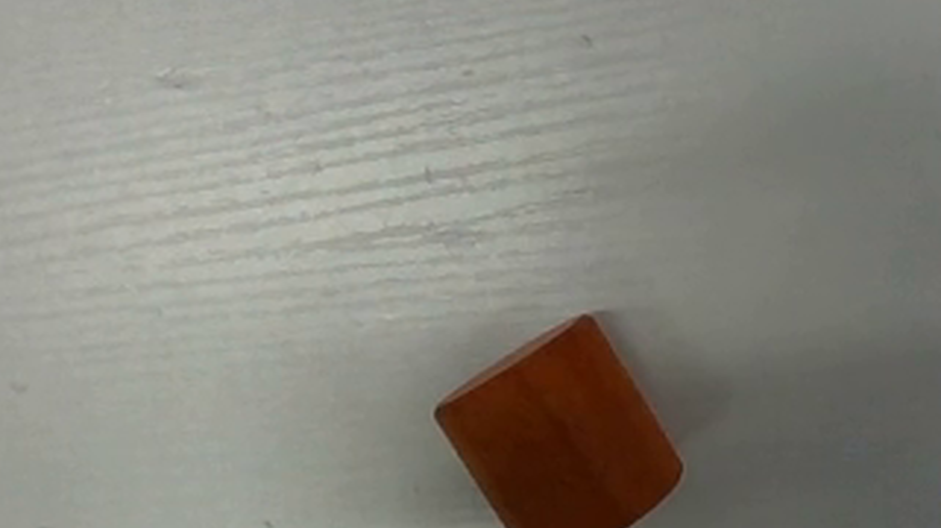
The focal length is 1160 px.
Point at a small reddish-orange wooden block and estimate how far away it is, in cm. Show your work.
Location: (555, 429)
Edge pixels: (486, 493), (640, 396)
Span in the image = √((640 - 486)² + (493 - 396)²) = 182 px
Real span ≈ 2.7 cm
Distance = focal length × real span / span in the image = 1160 × 2.7 / 182 = 17.2 cm
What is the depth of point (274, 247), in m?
0.193
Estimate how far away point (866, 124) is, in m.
0.185
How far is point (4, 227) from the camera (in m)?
0.194
